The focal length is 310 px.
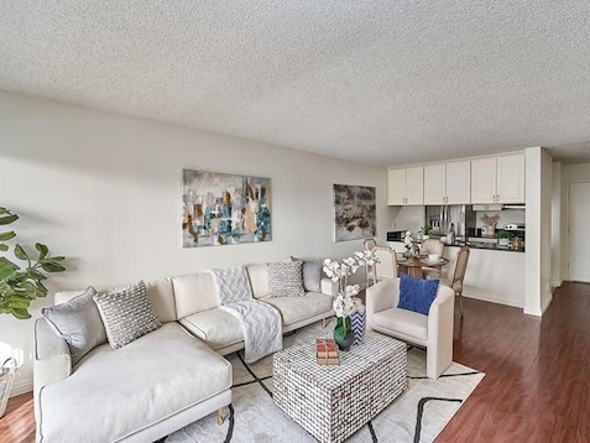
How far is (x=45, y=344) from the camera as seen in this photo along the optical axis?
2076 millimetres

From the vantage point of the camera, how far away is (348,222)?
538cm

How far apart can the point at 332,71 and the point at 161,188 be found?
218cm

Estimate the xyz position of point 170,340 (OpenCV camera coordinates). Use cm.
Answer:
(-94, 91, 239)

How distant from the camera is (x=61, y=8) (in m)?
1.55

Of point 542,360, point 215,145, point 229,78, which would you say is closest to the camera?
point 229,78

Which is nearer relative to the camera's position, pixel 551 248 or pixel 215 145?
pixel 215 145

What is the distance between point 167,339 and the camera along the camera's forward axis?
241 centimetres

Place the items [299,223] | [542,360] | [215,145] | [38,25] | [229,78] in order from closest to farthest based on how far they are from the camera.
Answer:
[38,25], [229,78], [542,360], [215,145], [299,223]

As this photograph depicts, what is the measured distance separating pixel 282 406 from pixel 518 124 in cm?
347

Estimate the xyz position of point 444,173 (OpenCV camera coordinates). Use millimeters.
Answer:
(2599, -809, 5259)

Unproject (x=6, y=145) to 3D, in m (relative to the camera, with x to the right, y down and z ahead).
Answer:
(-2.25, -0.59, 2.61)

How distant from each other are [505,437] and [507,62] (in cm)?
235

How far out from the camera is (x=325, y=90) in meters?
2.45

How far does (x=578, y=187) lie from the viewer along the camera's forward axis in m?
5.65

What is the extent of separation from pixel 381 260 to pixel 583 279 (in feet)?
14.8

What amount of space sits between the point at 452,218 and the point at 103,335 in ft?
18.1

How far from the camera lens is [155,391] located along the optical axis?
6.04ft

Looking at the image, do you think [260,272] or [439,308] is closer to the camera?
[439,308]

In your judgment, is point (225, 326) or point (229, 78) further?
point (225, 326)

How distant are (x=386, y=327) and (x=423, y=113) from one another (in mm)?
2076

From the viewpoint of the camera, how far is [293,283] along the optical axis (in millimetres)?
3727

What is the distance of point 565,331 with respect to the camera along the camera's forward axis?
3.47m
